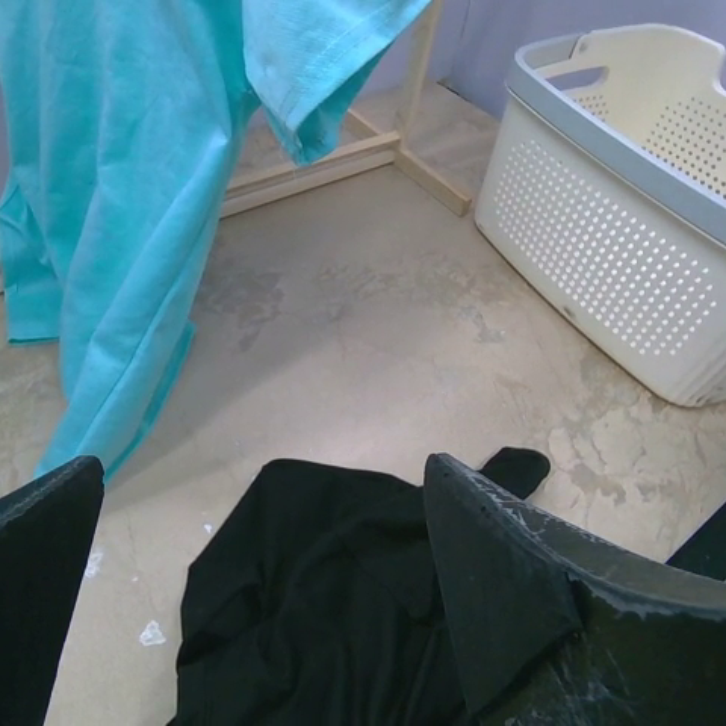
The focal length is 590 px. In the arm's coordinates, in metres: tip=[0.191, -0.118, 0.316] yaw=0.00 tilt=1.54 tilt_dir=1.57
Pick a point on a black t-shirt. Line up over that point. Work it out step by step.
Black t-shirt: at (318, 607)
Going straight down, the gripper lands at: (250, 694)
Error right in the picture ≈ 0.040 m
Error up in the picture ≈ 0.048 m
Picture right, in the arm's axes = (cos(yaw), sin(yaw)) = (cos(0.00), sin(0.00)) = (1.000, 0.000)
Picture up, in the arm's axes = (-sin(yaw), cos(yaw)) = (0.000, 1.000)
Move = error right · picture right + error up · picture up = 0.040 · (1.000, 0.000) + 0.048 · (0.000, 1.000) = (0.040, 0.048) m
Goal = tip + move = (0.191, -0.118) + (0.040, 0.048) = (0.231, -0.070) m
Distance to move = √(0.040² + 0.048²) = 0.062 m
Lined up before moving (within 0.02 m)? 0.062 ≥ 0.02, so no
